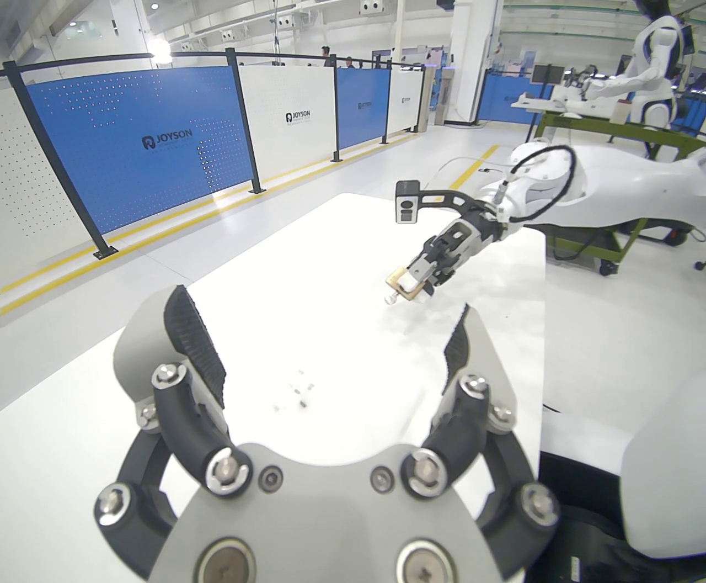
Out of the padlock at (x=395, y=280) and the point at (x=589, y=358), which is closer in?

The padlock at (x=395, y=280).

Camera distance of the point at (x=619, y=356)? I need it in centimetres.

107.9 centimeters.

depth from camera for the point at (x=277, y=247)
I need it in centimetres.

61.3 centimeters.

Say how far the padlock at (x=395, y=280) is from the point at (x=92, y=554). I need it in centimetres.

42.4 centimeters.

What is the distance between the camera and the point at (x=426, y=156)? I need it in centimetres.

368.2 centimeters.

